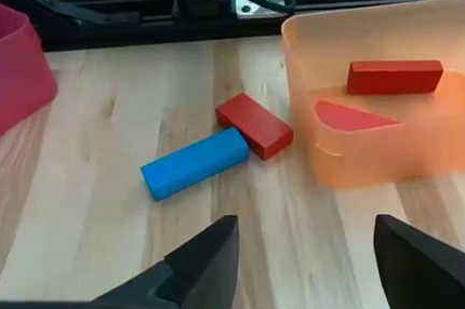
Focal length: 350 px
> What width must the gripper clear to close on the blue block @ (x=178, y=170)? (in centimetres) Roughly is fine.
About 3 centimetres.
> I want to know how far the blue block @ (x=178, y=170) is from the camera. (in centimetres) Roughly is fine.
That's 25 centimetres.
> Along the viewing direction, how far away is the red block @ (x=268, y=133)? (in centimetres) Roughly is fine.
That's 27 centimetres.
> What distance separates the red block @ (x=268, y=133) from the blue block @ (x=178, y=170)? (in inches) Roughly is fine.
Estimated: 3 inches.
